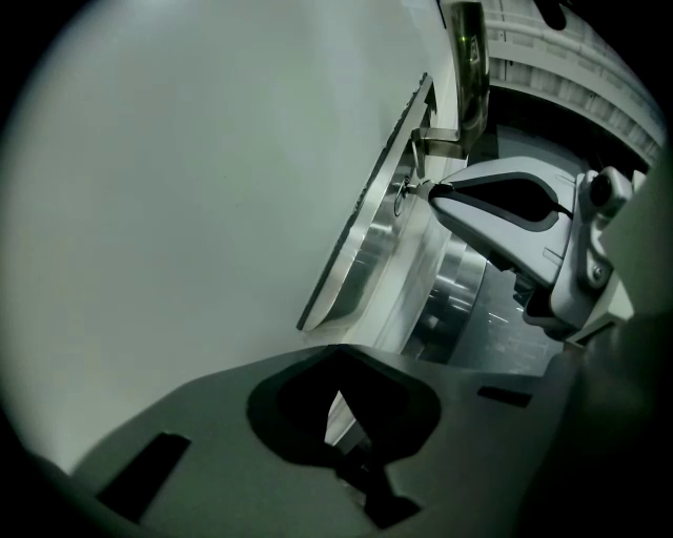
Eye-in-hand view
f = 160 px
Input: Which is at less depth: the spot at pixel (290, 336) or the keyhole at (401, 197)?
Output: From the camera's viewpoint, the closer of the spot at pixel (290, 336) and the keyhole at (401, 197) is the spot at pixel (290, 336).
Input: Which is at less depth: the spot at pixel (391, 127) or the spot at pixel (431, 171)?
Output: From the camera's viewpoint, the closer of the spot at pixel (391, 127) and the spot at pixel (431, 171) is the spot at pixel (391, 127).
Input: Which is at less depth: the spot at pixel (314, 332) or the spot at pixel (469, 213)?
Output: From the camera's viewpoint, the closer of the spot at pixel (314, 332) and the spot at pixel (469, 213) is the spot at pixel (469, 213).
Input: What's the depth to the spot at pixel (373, 176)? No need to be exact.
Output: The range from the camera to the spot at pixel (373, 176) is 99 mm.
Input: how far the spot at pixel (391, 127) from the keyhole at (401, 197)
No need to be exact.
Output: Taking depth into account, the spot at pixel (391, 127) and the keyhole at (401, 197) are 58 mm apart.
